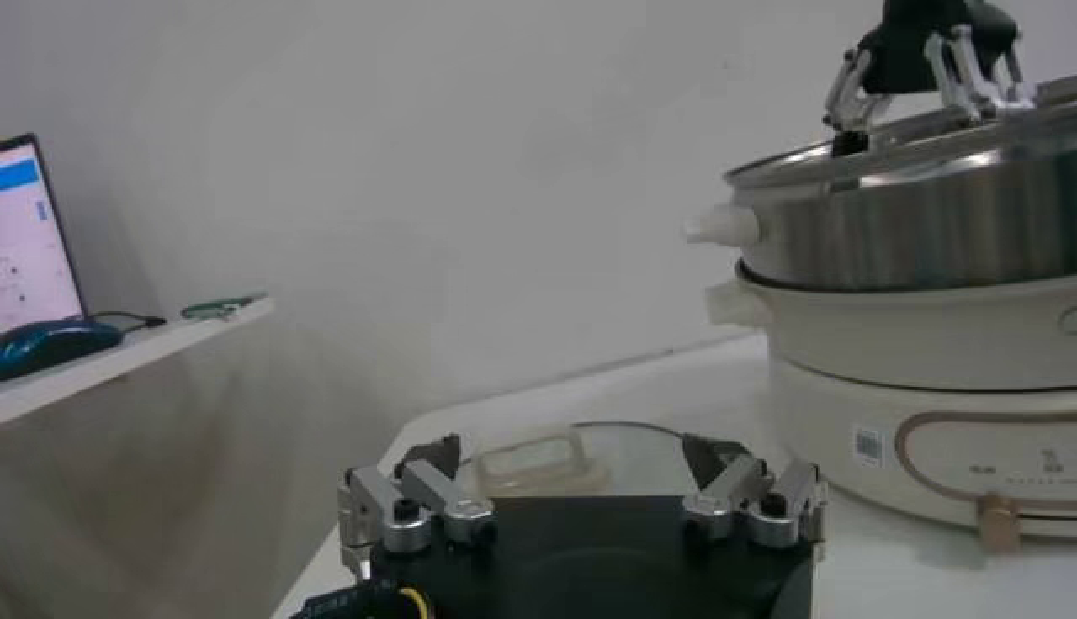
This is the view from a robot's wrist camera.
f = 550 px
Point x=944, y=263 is 6.3 inches above the tabletop.
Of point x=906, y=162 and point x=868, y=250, point x=868, y=250 is lower.
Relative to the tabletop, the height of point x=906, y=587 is 0.0 inches.
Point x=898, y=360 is 4.2 inches above the tabletop.
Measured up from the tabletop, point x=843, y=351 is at 4.3 inches.
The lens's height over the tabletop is 9.8 inches.
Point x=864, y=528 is 0.0 inches above the tabletop.
